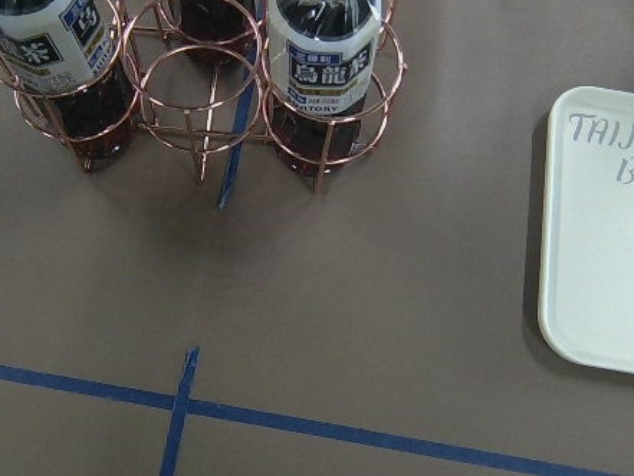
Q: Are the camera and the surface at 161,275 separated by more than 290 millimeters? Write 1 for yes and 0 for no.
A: 1
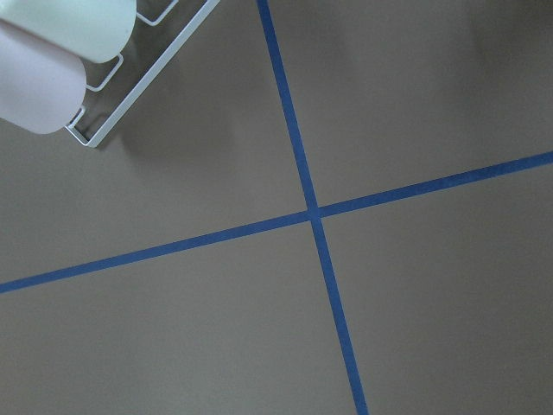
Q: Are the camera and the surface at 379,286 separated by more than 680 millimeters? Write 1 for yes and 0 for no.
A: 0
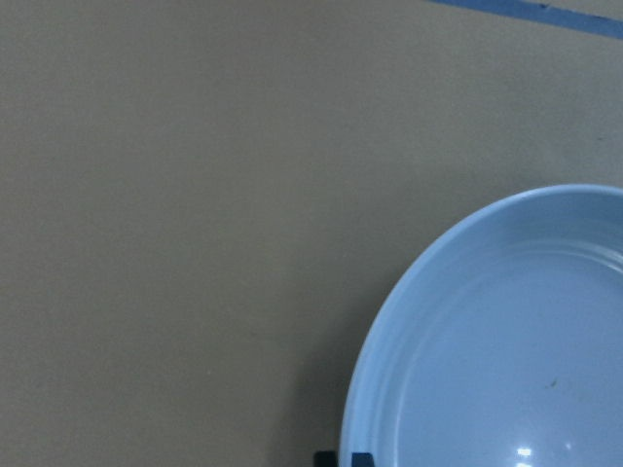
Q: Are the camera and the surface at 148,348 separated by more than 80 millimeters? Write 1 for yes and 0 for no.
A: 1
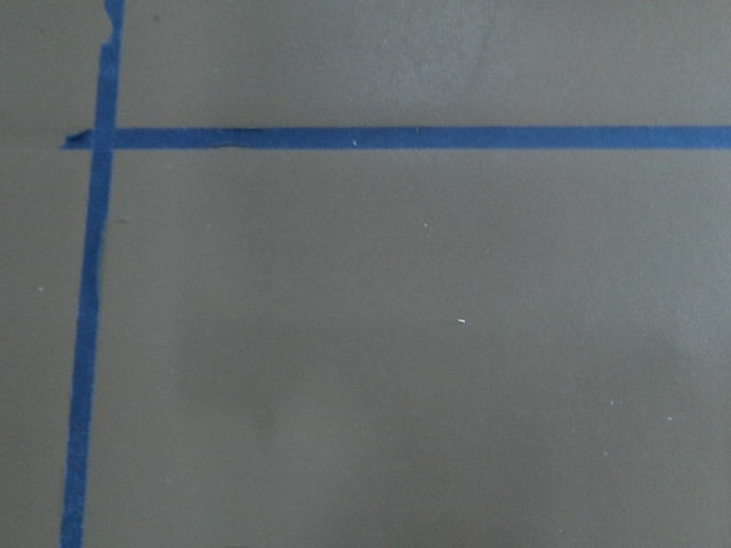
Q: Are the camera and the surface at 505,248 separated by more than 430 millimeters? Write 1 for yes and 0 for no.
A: 0
